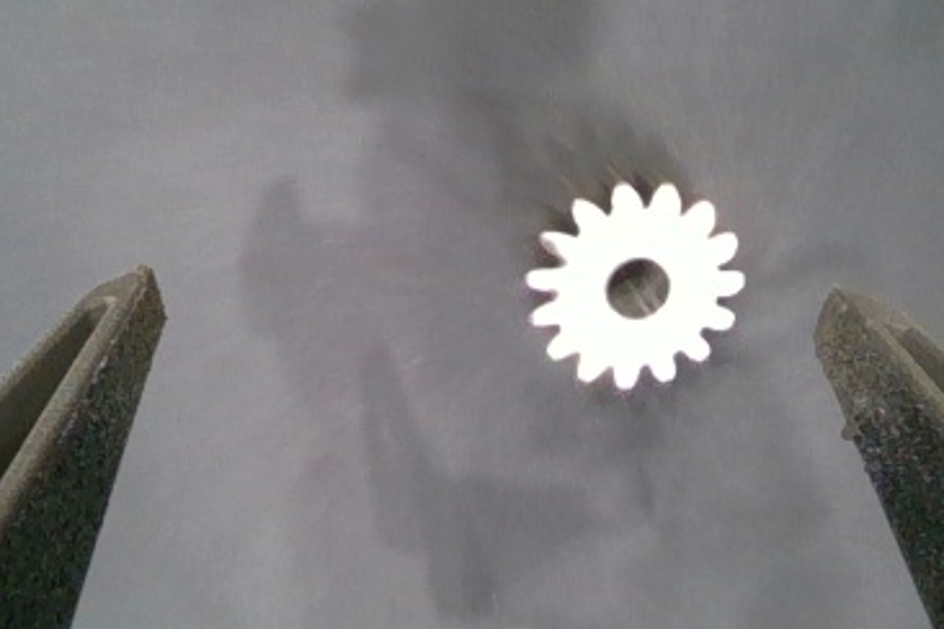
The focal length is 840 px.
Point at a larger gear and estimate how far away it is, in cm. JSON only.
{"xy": [658, 233], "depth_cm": 19.0}
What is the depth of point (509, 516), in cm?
25.6
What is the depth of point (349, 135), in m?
0.215
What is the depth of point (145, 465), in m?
0.253
